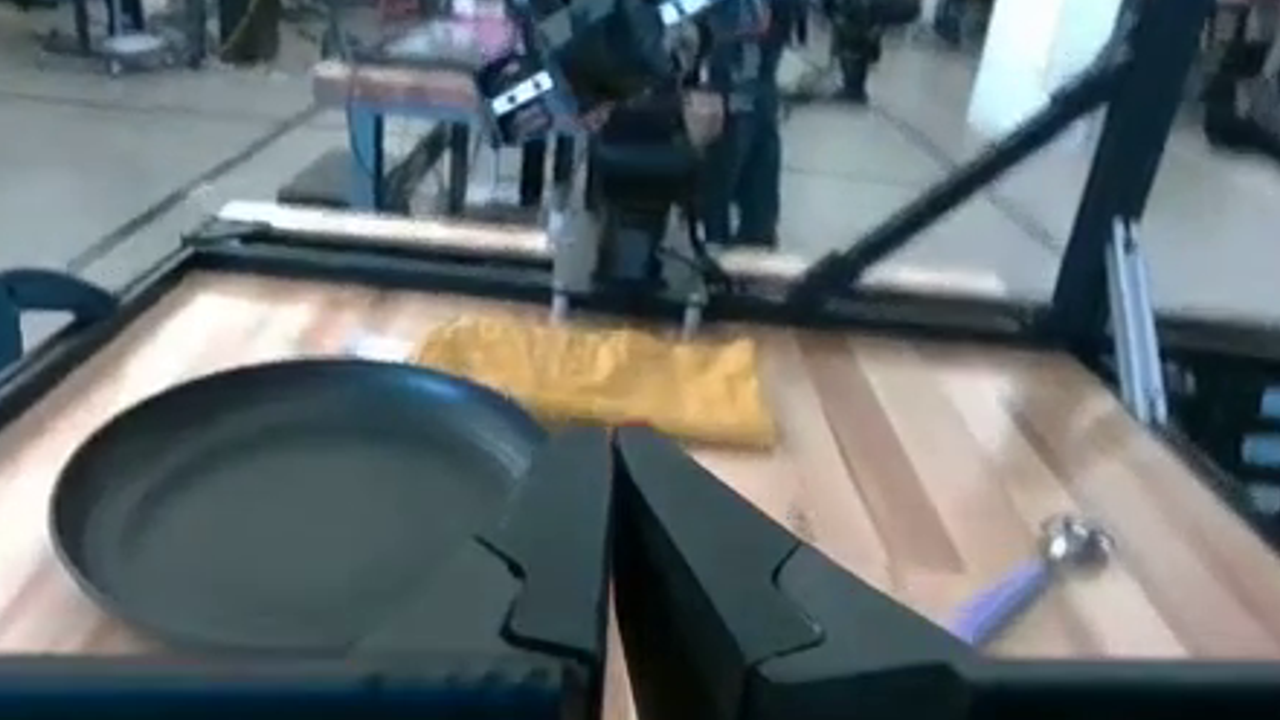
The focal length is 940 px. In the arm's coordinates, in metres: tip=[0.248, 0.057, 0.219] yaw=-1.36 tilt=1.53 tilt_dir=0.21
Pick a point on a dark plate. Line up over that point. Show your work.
Dark plate: pixel (271, 500)
Spot straight below the gripper: below the picture
Gap right in the picture ≈ -0.135 m
Gap up in the picture ≈ 0.309 m
Picture right, in the arm's axes = (cos(yaw), sin(yaw)) = (cos(-1.36), sin(-1.36)) = (0.209, -0.978)
Picture up, in the arm's axes = (-sin(yaw), cos(yaw)) = (0.978, 0.209)
Move = gap right × picture right + gap up × picture up = -0.135 × (0.209, -0.978) + 0.309 × (0.978, 0.209) = (0.274, 0.197) m
Target = tip + move = (0.248, 0.057) + (0.274, 0.197) = (0.522, 0.254) m
Distance to move = √(0.274² + 0.197²) = 0.337 m
Lined up before the move (within 0.02 m)? 0.337 ≥ 0.02, so no
